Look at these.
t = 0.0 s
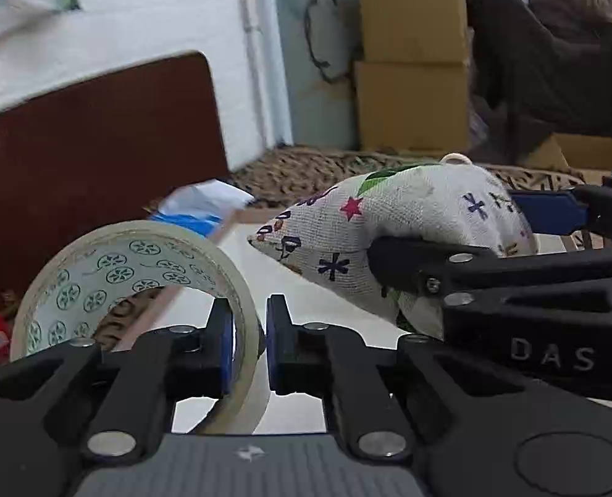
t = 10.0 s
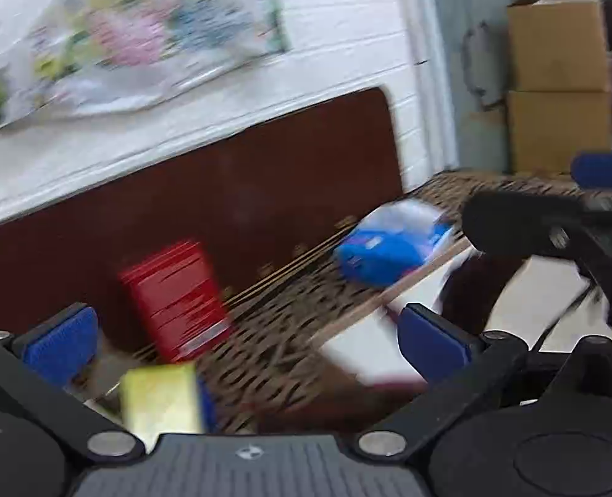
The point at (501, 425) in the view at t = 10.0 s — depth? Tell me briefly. Somewhere near 70 millimetres.
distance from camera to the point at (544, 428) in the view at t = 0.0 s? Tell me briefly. Around 61 millimetres.
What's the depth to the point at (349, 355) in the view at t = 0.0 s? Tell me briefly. Looks like 97 millimetres.
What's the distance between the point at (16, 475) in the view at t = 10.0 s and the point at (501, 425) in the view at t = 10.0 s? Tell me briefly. approx 77 millimetres
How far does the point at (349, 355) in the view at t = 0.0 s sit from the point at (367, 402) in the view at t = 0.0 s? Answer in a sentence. I'd say 20 millimetres.
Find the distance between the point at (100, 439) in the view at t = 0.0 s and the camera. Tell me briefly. Looks like 61 millimetres.
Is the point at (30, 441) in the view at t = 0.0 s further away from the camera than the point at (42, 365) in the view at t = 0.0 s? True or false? false
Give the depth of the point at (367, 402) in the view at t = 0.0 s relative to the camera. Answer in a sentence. I'd estimate 78 millimetres.
